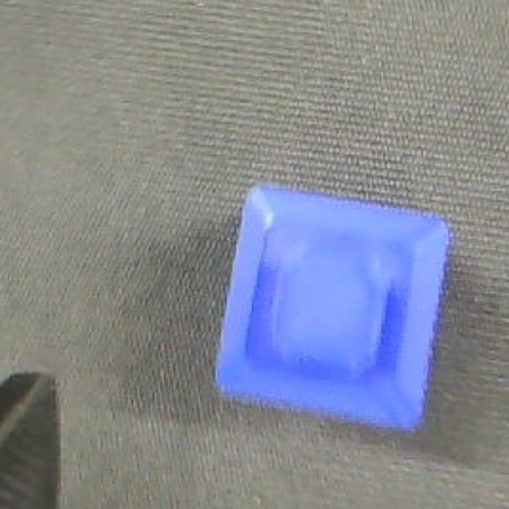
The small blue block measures 1.8 inches across.
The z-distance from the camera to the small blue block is 7.6 inches.
